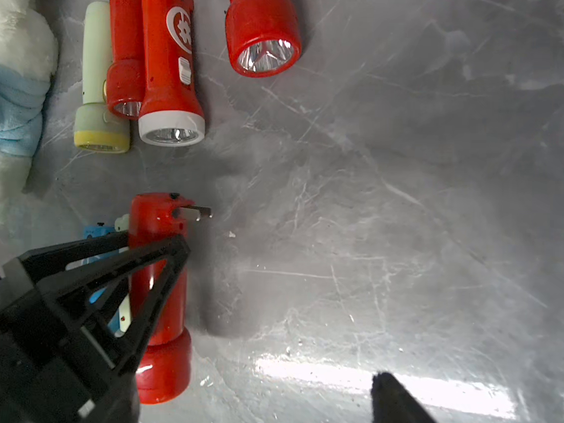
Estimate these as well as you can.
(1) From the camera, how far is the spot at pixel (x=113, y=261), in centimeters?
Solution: 16.3 centimeters
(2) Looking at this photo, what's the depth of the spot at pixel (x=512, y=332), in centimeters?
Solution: 17.5 centimeters
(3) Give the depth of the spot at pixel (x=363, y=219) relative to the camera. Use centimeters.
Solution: 20.5 centimeters
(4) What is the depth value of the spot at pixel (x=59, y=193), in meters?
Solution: 0.360 meters
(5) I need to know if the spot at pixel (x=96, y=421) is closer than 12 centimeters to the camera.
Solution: yes
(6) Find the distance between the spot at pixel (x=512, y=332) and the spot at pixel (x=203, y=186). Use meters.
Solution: 0.206 meters
